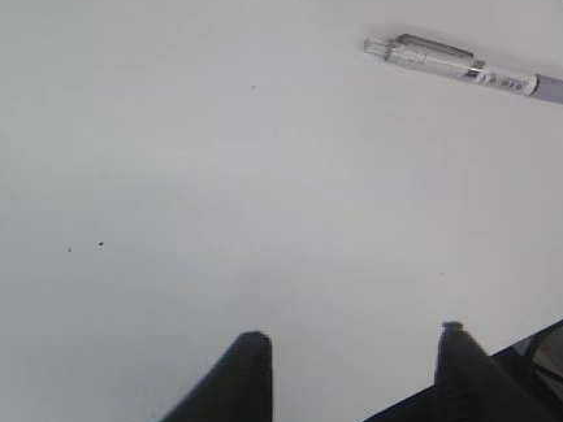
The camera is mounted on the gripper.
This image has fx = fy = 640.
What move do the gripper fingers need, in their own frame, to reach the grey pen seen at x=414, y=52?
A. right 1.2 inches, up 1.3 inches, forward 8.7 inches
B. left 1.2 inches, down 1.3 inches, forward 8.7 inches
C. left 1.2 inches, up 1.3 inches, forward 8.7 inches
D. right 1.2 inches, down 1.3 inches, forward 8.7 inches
A. right 1.2 inches, up 1.3 inches, forward 8.7 inches
